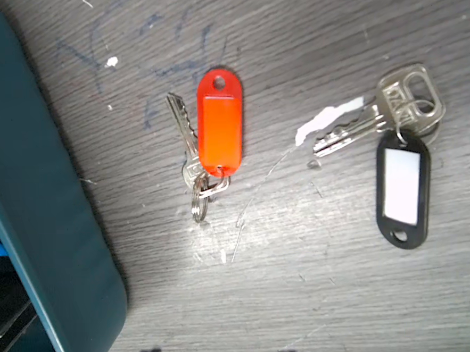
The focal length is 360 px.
Does the orange-tagged key at (220, 91) exceed the width that fits between gripper fingers opened to 5 cm? True or false?
False
Which lateral direction should the black-tagged key at (404, 160) be displaced in so that it is horizontally centred in the frame, the camera remaining stationary?
left
The black-tagged key at (404, 160) is the target. Which way does the orange-tagged key at (220, 91) have to move in the image to reach it, right or left?
right
vertically in the picture, does the black-tagged key at (404, 160) go down or up to reach the orange-tagged key at (220, 91)?
up
